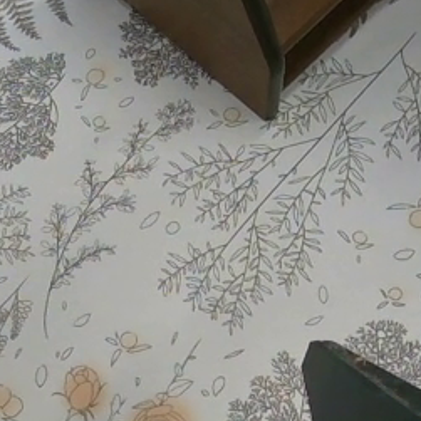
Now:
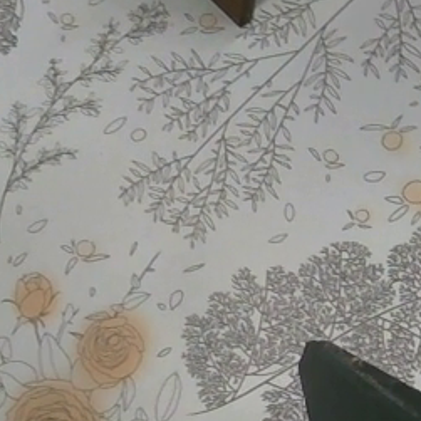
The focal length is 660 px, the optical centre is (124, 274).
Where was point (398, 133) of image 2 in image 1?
out of view
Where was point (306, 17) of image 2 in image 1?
[325, 105]
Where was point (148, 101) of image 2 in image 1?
[180, 195]
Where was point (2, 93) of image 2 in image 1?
[42, 195]
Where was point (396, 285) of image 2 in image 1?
out of view
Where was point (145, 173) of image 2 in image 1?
[181, 264]
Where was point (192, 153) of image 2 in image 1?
[225, 242]
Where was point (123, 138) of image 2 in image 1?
[158, 231]
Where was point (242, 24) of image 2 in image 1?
[266, 118]
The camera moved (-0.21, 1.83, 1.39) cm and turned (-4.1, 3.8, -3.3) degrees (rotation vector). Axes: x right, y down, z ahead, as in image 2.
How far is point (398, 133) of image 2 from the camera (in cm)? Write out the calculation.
In image 1: out of view, so can't triangulate
Depth ≈ 27.7 cm
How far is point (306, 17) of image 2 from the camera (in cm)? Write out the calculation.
In image 1: (325, 105)
Lens distortion: small
Corrected for the turn = (325, 105) rotated by (4.1, -3.8, 3.3) degrees = (292, 68)
Disparity in y = 68 - 17 = 51 px
Pixels from centre = 68 - 274 = -206 px
Depth = (focal length · move down - pixels from centre · move ahead) / disparity = (660 · 1.83 - (-206) · 1.39) / 51 = (1207.8 - (-286.34)) / 51 = 1494.14 / 51 = 29.3 cm
